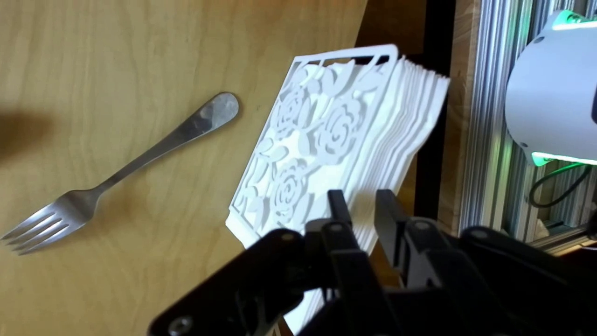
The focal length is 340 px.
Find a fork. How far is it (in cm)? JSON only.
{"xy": [67, 213], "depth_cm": 25.8}
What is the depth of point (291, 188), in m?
0.24
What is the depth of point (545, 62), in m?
0.37
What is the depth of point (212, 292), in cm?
9.3
